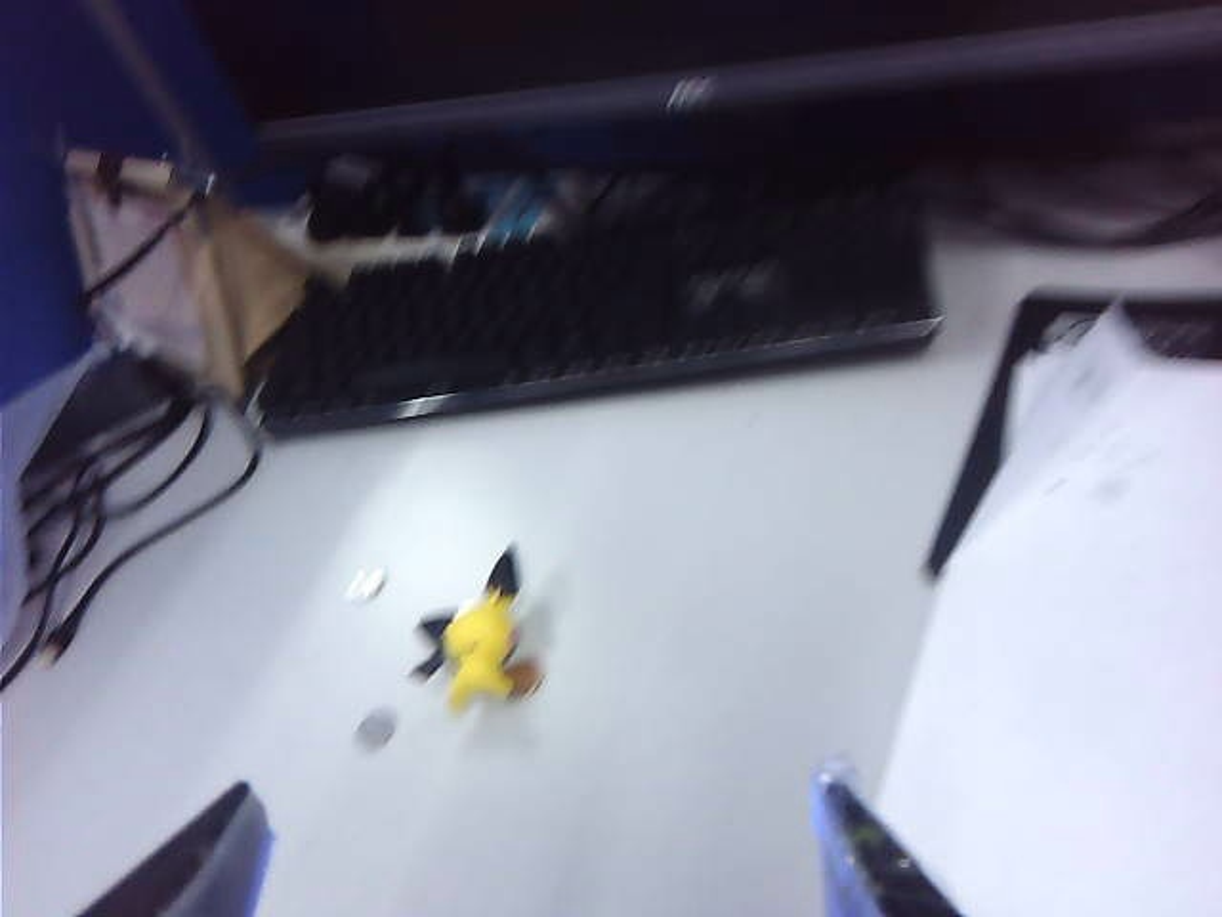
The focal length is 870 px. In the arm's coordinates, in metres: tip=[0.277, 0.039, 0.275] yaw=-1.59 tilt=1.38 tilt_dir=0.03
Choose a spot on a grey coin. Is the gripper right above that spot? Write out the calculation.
Grey coin: at (375, 730)
Where the gripper would land: below the picture
Offset right in the picture ≈ -0.185 m
Offset up in the picture ≈ 0.168 m
Picture right, in the arm's axes = (cos(yaw), sin(yaw)) = (cos(-1.59), sin(-1.59)) = (-0.019, -1.000)
Picture up, in the arm's axes = (-sin(yaw), cos(yaw)) = (1.000, -0.019)
Move = offset right * picture right + offset up * picture up = -0.185 * (-0.019, -1.000) + 0.168 * (1.000, -0.019) = (0.172, 0.182) m
Goal = tip + move = (0.277, 0.039) + (0.172, 0.182) = (0.449, 0.221) m
Length of the move = sqrt(0.172^2 + 0.182^2) = 0.250 m
Lined up (within 0.02 m)? 0.250 >= 0.02, so no
